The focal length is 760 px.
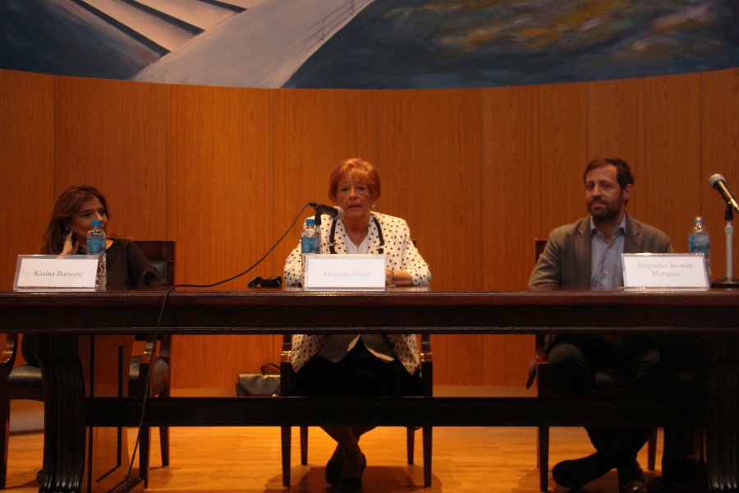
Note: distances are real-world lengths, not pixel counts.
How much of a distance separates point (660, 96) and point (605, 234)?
69.3 inches

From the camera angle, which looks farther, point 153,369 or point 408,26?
point 408,26

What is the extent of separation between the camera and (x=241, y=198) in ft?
15.9

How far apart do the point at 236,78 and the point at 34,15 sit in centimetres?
139

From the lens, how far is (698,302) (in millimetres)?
1860

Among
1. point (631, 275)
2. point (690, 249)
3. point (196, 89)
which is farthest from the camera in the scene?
point (196, 89)

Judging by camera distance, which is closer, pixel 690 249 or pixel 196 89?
pixel 690 249

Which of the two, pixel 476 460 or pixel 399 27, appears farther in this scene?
pixel 399 27

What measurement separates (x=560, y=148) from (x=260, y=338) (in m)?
2.22

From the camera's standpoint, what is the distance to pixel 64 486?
229 cm

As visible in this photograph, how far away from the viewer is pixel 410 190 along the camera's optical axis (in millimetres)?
4824

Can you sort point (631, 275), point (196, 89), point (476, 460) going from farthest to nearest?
point (196, 89)
point (476, 460)
point (631, 275)

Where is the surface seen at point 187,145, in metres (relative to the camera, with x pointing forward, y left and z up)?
(4.78, 1.15, 0.64)

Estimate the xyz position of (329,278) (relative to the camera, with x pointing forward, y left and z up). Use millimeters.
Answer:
(2033, 107, -87)

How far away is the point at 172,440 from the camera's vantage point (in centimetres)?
392

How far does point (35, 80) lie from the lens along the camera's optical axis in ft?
14.6

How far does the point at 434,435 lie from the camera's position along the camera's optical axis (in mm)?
4023

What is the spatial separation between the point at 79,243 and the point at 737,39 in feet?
13.8

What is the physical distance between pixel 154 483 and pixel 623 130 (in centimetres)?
329

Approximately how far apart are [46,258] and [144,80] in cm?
348

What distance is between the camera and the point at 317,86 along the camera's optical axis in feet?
17.8

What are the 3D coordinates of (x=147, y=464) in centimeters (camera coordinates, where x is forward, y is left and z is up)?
(296, 87, -85)

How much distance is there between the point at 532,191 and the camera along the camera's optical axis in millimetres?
4711
